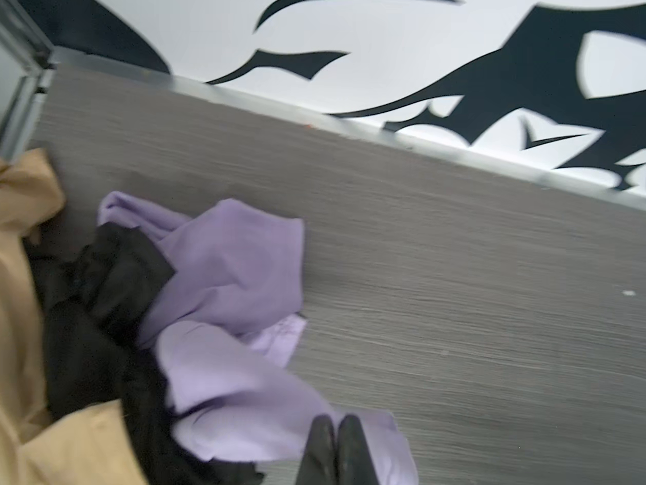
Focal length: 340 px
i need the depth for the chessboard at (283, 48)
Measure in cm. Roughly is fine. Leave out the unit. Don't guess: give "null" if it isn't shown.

null

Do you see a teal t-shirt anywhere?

No.

